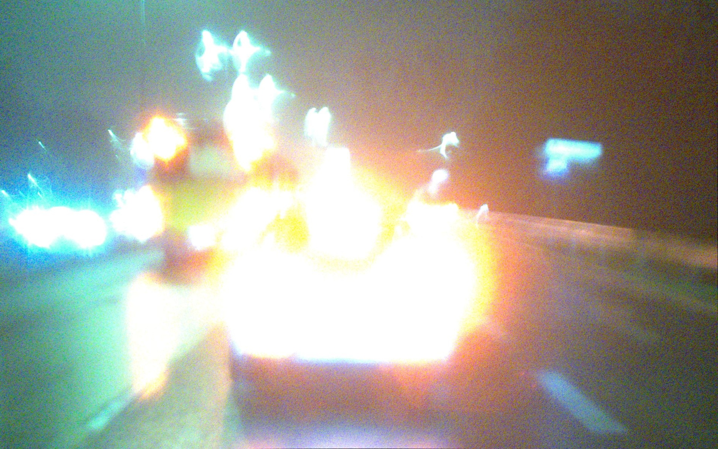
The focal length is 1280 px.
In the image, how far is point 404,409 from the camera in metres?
9.10

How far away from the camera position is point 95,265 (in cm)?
2742

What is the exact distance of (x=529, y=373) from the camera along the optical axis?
11.5m

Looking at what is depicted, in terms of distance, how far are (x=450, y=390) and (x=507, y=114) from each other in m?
31.2

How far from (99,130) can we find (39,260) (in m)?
17.0

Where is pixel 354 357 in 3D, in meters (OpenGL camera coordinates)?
(-0.01, -0.95, -8.96)

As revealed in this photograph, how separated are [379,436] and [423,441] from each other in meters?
0.36

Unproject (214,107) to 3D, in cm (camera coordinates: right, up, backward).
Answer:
(-477, 373, -4294)

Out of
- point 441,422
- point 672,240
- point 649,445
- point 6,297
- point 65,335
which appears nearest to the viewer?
point 649,445

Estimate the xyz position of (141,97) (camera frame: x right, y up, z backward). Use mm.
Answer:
(-7145, 4022, -42518)

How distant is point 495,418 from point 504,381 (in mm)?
1977

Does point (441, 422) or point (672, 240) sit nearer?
point (441, 422)

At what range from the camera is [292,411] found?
916 cm

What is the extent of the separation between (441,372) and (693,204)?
27.2 m

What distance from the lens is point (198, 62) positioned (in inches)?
1679

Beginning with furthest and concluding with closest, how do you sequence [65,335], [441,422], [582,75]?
1. [582,75]
2. [65,335]
3. [441,422]

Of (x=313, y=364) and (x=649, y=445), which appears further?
(x=313, y=364)

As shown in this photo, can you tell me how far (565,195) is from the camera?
130 ft

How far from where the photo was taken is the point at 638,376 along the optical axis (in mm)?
11199

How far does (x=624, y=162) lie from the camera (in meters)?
39.5

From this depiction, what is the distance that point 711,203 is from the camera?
34.6 metres

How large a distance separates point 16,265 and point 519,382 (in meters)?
15.3

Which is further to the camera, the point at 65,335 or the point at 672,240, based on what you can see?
the point at 672,240
